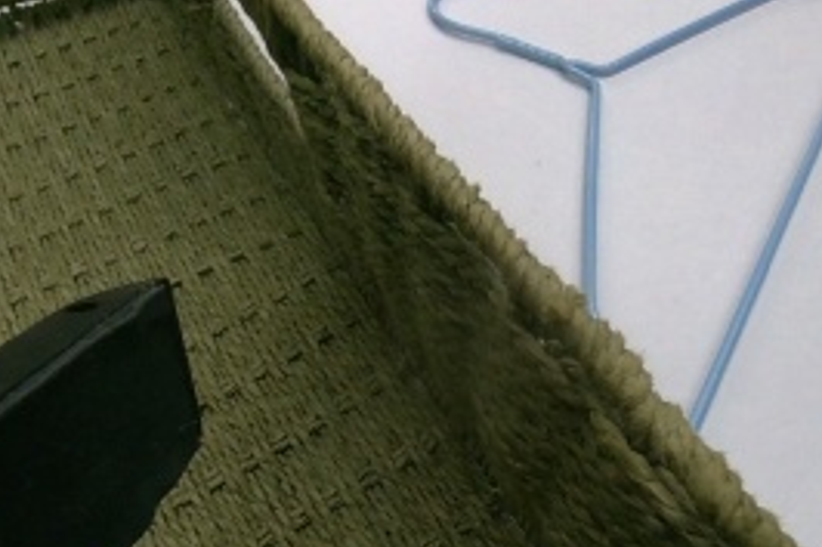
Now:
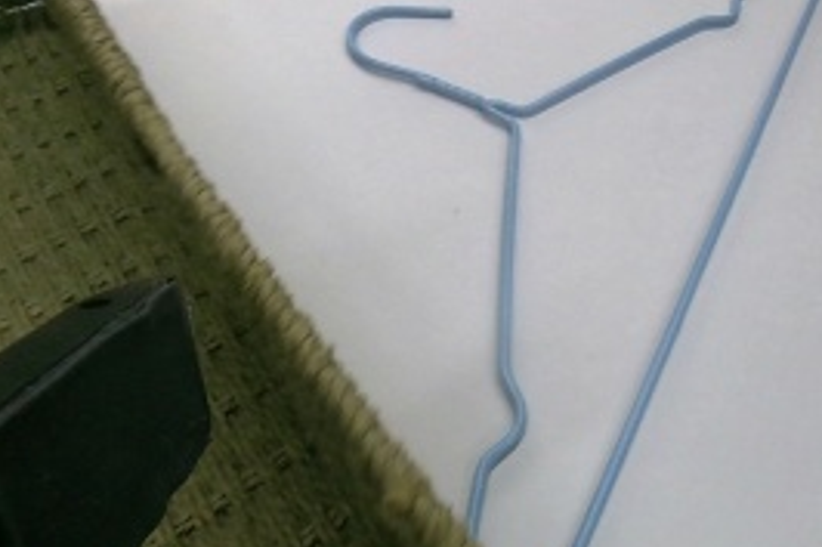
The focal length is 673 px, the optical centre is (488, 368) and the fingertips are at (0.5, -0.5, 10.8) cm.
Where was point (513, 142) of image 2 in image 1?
[593, 101]
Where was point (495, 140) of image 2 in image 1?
[576, 99]
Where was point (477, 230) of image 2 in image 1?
[559, 181]
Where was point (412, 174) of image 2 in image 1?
[494, 128]
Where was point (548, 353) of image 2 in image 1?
[630, 301]
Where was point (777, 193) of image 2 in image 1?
out of view
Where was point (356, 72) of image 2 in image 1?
[438, 35]
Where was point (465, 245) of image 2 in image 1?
[547, 195]
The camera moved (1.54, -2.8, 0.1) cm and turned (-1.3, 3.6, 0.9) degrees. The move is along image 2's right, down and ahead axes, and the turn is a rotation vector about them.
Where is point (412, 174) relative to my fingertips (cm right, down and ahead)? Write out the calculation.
Same point in image 1: (494, 128)
Lens distortion: small
Without the rotation = (494, 128) rotated by (1.3, -3.6, -0.9) degrees = (448, 111)
Parallax in y = 111 - 174 = -63 px
Pixels from centre = 111 - 368 = -257 px
Depth = (focal length · move down - pixels from centre · move ahead) / parallax = (673 · (-2.8) - (-257) · 0.1) / (-63) = (-1884.4 - (-25.7)) / (-63) = -1858.7 / (-63) = 29.5 cm
Right of the camera = (x - centre x) · depth / focal length = (412 - 488) · 29.5 / 673 = -3.3 cm
Down from the camera = (y - centre y) · depth / focal length = (174 - 368) · 29.5 / 673 = -8.5 cm
Offset = (right, down, depth) - fingertips = (-3.3, -8.5, 29.5) - (0.5, -0.5, 10.8) = (-3.8, -8.0, 18.7) cm
Between the fingers? no
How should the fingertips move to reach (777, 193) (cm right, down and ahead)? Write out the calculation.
Same point in image 1: out of view, so can't triangulate
Depth ≈ 30.1 cm
Right of the camera = (x - centre x) · depth / focal length = (777 - 488) · 30.1 / 673 = 12.9 cm
Down from the camera = (y - centre y) · depth / focal length = (193 - 368) · 30.1 / 673 = -7.8 cm
Offset = (right, down, depth) - fingertips = (12.9, -7.8, 30.1) - (0.5, -0.5, 10.8) = (12.4, -7.3, 19.3) cm
Between the fingers? no
